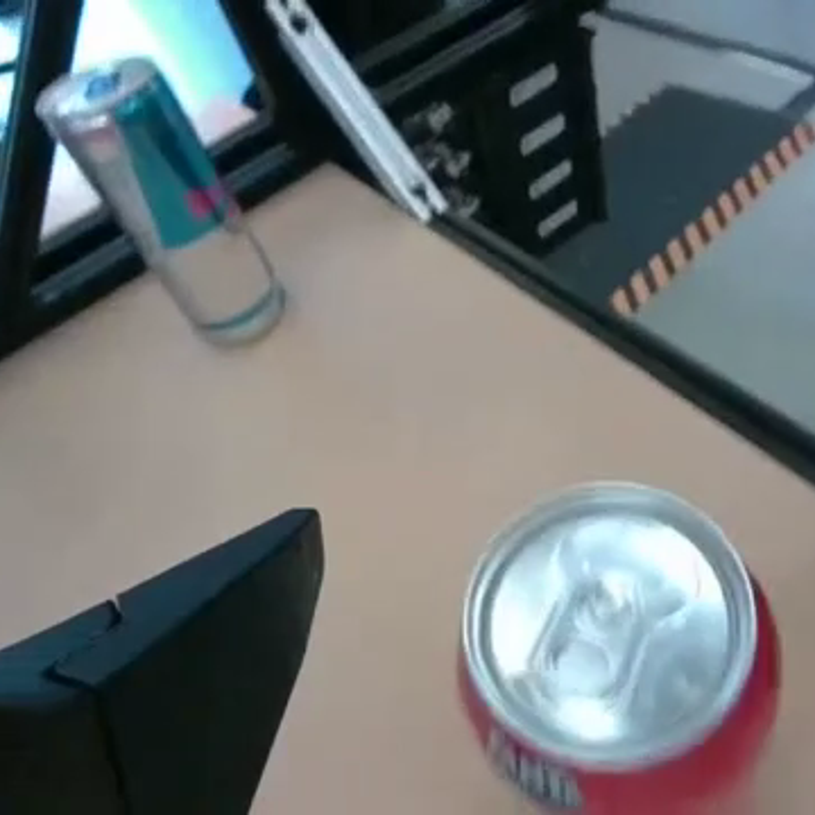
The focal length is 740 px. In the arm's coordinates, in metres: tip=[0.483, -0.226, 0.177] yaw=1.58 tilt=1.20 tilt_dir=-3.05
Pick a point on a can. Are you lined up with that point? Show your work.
Can: pixel (619, 641)
Where the gripper would land, going straight down: (605, 648)
Offset right in the picture: about 0.002 m
Offset up in the picture: about 0.001 m
Picture right, in the arm's axes = (cos(yaw), sin(yaw)) = (cos(1.58), sin(1.58)) = (-0.009, 1.000)
Picture up, in the arm's axes = (-sin(yaw), cos(yaw)) = (-1.000, -0.009)
Move = offset right * picture right + offset up * picture up = 0.002 * (-0.009, 1.000) + 0.001 * (-1.000, -0.009) = (-0.001, 0.002) m
Goal = tip + move = (0.483, -0.226) + (-0.001, 0.002) = (0.482, -0.224) m
Length of the move = sqrt((-0.001)^2 + 0.002^2) = 0.002 m
Lined up (within 0.02 m)? 0.002 < 0.02, so yes
